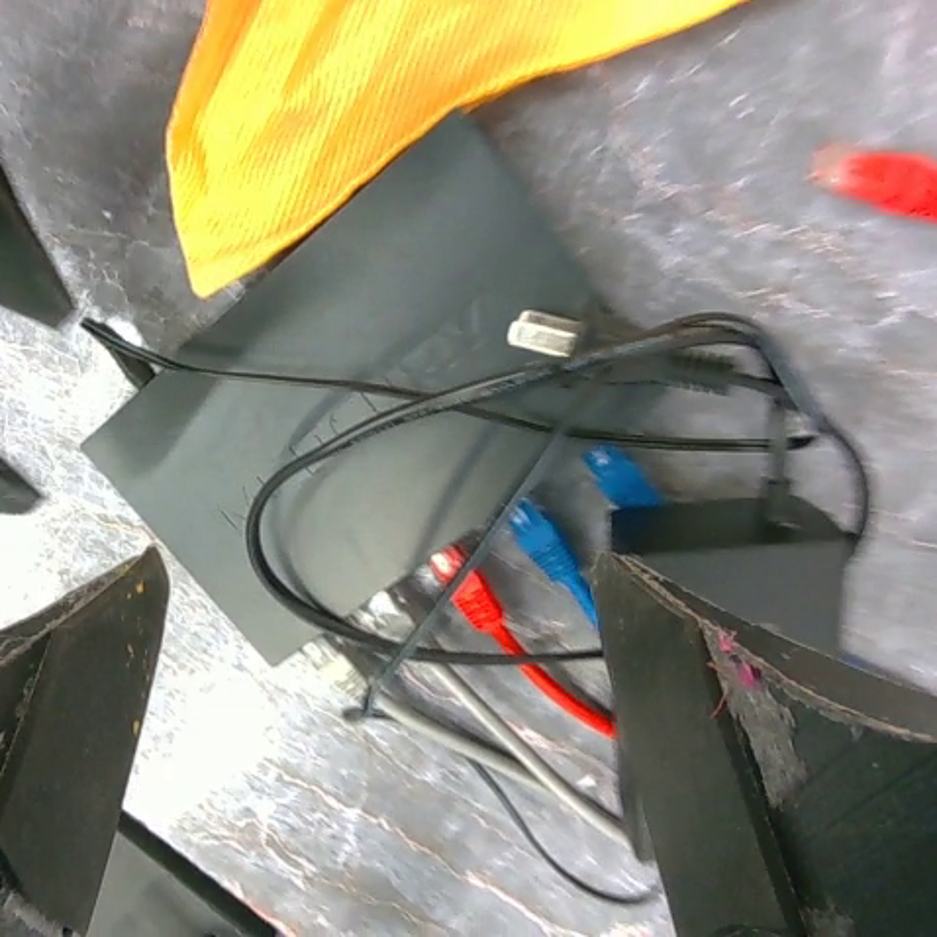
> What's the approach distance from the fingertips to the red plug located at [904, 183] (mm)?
117 mm
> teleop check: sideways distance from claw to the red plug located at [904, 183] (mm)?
right: 147 mm
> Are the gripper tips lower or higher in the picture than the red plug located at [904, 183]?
lower
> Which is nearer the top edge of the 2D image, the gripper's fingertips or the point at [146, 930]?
the gripper's fingertips
